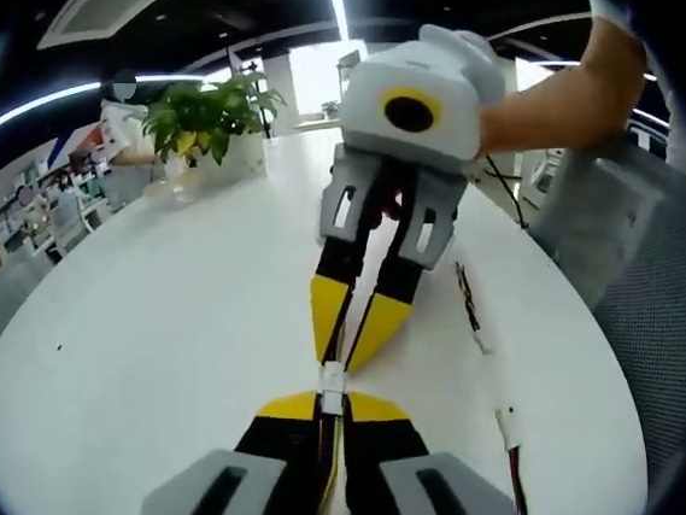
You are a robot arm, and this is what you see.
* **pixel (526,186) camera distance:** 2.205m.
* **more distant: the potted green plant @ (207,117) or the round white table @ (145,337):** The potted green plant.
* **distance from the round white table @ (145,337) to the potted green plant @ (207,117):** 0.524m.
